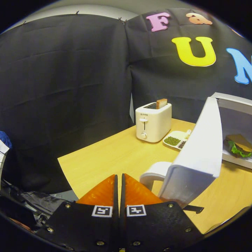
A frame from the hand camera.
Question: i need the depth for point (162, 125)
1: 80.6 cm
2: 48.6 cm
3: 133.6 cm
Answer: 2

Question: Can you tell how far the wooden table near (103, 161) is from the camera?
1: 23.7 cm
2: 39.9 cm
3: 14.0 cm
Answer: 2

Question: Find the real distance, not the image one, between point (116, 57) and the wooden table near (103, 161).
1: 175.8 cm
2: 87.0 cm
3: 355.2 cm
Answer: 2

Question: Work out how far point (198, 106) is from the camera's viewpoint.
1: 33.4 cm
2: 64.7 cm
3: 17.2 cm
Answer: 2

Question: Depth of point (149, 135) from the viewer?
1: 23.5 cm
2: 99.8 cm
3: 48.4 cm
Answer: 3

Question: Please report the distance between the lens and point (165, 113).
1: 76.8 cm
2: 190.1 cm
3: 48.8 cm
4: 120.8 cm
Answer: 3

